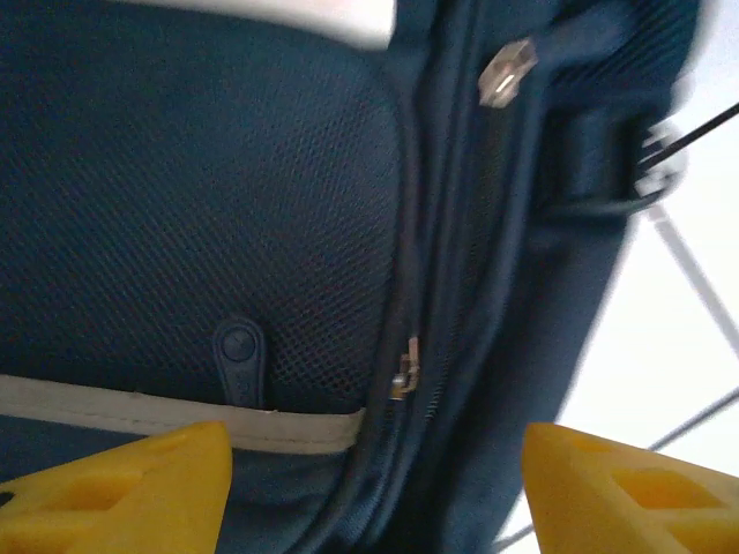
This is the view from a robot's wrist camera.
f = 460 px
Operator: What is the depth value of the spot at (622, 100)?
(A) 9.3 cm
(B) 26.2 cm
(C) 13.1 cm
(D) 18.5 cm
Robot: C
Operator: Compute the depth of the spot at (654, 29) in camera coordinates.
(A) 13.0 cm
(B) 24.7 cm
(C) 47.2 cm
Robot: A
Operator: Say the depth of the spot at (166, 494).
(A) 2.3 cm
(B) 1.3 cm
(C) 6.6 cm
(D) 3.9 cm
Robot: C
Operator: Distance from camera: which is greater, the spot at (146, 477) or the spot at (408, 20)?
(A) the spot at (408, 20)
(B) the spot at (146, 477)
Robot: A
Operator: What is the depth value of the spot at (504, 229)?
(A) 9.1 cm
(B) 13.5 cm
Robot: B
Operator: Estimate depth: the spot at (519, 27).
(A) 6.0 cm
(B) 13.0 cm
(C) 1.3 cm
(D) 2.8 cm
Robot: B
